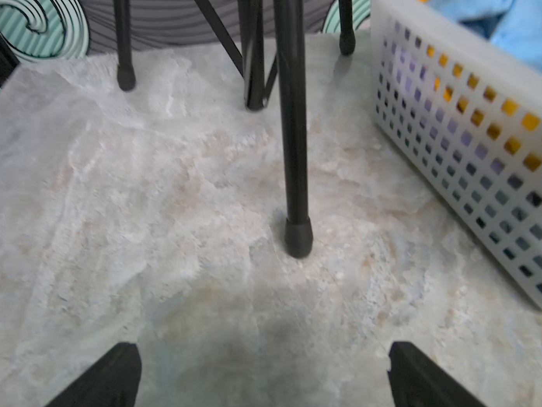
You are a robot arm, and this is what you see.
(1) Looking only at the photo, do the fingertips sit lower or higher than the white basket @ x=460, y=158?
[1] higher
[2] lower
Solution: 2
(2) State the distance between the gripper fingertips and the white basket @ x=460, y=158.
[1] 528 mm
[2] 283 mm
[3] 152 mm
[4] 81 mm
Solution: 3
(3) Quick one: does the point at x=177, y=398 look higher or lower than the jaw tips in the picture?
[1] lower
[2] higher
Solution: 1
